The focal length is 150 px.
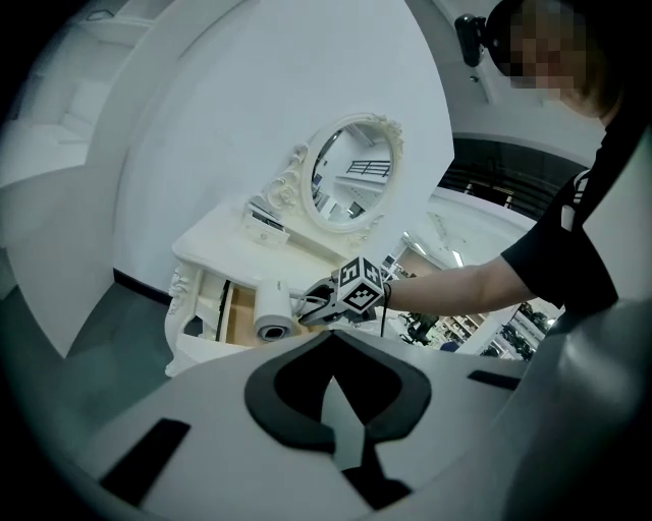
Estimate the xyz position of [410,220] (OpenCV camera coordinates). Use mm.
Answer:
(623, -280, 1074)

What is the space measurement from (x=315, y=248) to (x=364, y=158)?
56.3 centimetres

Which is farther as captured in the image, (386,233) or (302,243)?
(386,233)

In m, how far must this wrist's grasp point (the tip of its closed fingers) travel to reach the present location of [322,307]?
0.216

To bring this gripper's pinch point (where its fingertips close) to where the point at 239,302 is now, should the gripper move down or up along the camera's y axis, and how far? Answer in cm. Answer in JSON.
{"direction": "down", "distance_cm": 8.8}

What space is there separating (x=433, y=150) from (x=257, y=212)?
1199 mm

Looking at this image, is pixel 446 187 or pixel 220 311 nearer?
pixel 220 311

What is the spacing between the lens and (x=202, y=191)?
0.526 metres

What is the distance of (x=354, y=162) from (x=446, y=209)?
9.817 feet

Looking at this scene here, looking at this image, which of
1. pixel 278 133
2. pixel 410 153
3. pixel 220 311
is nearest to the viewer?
pixel 220 311

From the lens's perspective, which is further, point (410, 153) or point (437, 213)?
point (437, 213)

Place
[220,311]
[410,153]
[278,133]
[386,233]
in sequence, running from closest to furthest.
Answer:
[220,311]
[278,133]
[410,153]
[386,233]

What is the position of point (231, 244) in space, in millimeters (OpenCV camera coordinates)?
(-286, -36, 412)

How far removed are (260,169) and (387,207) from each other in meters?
0.744

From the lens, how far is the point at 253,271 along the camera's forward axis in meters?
0.388

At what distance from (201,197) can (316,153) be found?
54.9 centimetres

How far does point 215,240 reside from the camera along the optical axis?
374mm

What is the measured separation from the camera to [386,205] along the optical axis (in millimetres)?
894

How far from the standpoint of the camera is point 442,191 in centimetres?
262.1

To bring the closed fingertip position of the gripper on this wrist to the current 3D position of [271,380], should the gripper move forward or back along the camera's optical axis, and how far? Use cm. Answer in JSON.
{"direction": "back", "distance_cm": 5.9}

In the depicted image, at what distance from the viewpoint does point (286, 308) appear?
10.58 inches

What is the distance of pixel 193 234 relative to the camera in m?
0.327

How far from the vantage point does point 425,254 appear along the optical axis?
4.577 metres

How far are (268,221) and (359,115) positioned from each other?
0.655m

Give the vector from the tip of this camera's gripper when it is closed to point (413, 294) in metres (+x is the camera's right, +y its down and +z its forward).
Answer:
(0.167, 0.025, 0.180)

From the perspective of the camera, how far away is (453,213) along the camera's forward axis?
2.483m

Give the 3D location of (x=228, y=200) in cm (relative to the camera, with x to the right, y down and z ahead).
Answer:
(-44.3, -25.1, 59.5)
